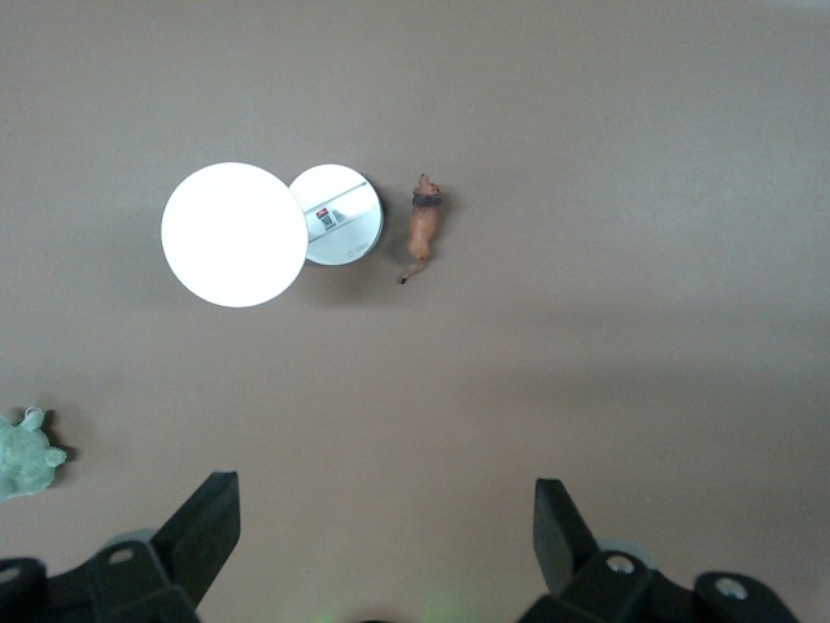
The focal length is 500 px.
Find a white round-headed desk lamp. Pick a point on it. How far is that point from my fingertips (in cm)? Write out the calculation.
Where the fingertips would meet: pixel (387, 507), depth: about 16.4 cm
White round-headed desk lamp: pixel (237, 232), depth: about 41.1 cm
Ahead = object depth - fingertip depth = 41.1 - 16.4 = 24.7 cm
Right of the fingertips: about -13.8 cm
Down from the fingertips: about -13.1 cm
Straight-line distance = sqrt(ahead^2 + right^2 + down^2) = sqrt(24.7^2 + (-13.8)^2 + (-13.1)^2) = 31.2 cm
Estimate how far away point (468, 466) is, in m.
0.673
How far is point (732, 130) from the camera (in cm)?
60.7
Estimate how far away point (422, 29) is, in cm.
59.3
